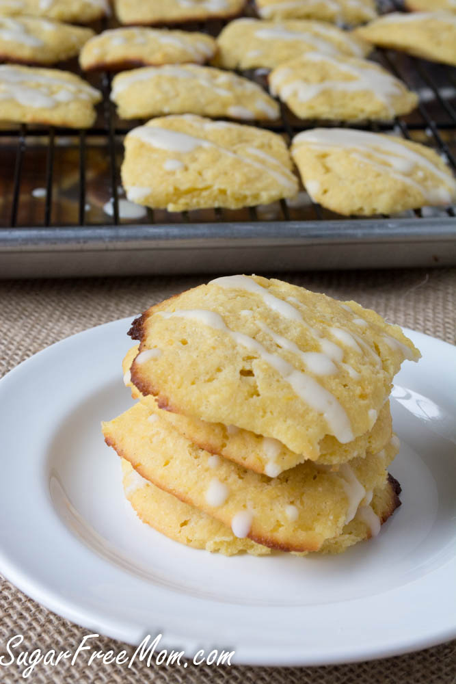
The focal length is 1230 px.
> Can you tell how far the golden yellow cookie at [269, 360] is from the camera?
29.0 centimetres
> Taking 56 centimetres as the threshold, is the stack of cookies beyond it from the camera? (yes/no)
no
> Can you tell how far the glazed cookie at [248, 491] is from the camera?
29.4 centimetres
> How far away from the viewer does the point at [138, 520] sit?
30.8 centimetres
